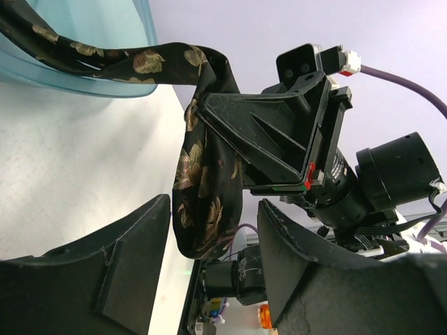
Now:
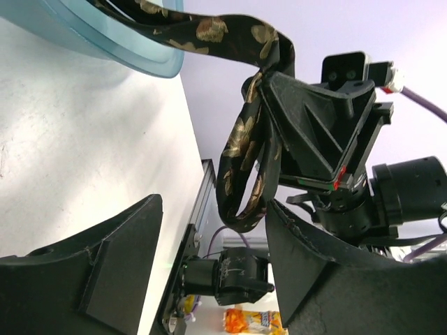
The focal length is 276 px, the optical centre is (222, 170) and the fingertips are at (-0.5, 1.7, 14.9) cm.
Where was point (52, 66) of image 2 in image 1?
[31, 106]
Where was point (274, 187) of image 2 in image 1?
[238, 205]
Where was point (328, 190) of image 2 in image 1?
[303, 191]
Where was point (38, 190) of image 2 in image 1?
[35, 226]
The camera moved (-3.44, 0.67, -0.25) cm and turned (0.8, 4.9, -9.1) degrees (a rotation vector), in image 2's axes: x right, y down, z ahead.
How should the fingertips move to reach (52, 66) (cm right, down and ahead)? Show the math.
Same point in image 1: (31, 106)
Lens distortion: small
With the camera's turn undone = (31, 106) rotated by (-0.8, -4.9, 9.1) degrees = (8, 73)
Shift in x = 8 - 52 = -44 px
Pixels from centre = 8 - 222 = -214 px
Depth = (focal length × move right - pixels from centre × move ahead) / shift = (276 × (-3.44) - (-214) × (-0.25)) / (-44) = (-949.44 - 53.5) / (-44) = -1002.94 / (-44) = 22.8 cm
Right of the camera ≈ -14.3 cm
Down from the camera ≈ -8.7 cm
Offset = (right, down, depth) - fingertips = (-14.3, -8.7, 22.8) - (-0.5, 1.7, 14.9) = (-13.8, -10.4, 7.9) cm
Between the fingers? no
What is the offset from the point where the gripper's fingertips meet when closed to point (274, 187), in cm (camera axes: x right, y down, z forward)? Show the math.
Same point in image 1: (238, 205)
Lens distortion: small
With the camera's turn undone = (238, 205) rotated by (-0.8, -4.9, 9.1) degrees = (208, 209)
Shift in x = 208 - 274 = -66 px
Pixels from centre = 208 - 222 = -14 px
Depth = (focal length × move right - pixels from centre × move ahead) / shift = (276 × (-3.44) - (-14) × (-0.25)) / (-66) = (-949.44 - 3.5) / (-66) = -952.94 / (-66) = 14.4 cm
Right of the camera = (x - centre x) × depth / focal length = (274 - 222) × 14.4 / 276 = 2.7 cm
Down from the camera = (y - centre y) × depth / focal length = (187 - 170) × 14.4 / 276 = 0.9 cm
Offset = (right, down, depth) - fingertips = (2.7, 0.9, 14.4) - (-0.5, 1.7, 14.9) = (3.2, -0.8, -0.5) cm
Between the fingers? maybe
